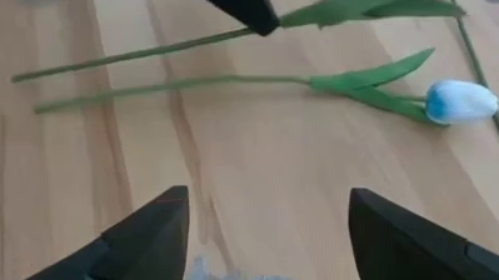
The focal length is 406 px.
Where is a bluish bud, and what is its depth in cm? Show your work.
Pixel: (458, 103)
Endpoints: (462, 82), (462, 121)
Apparent size = 121 - 82 = 39 px
Real size ≈ 2.9 cm
Depth = focal length * real size / apparent size = 406 * 2.9 / 39 = 30.2 cm
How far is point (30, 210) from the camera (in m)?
0.23
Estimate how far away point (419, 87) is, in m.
0.34
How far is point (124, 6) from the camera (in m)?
0.34
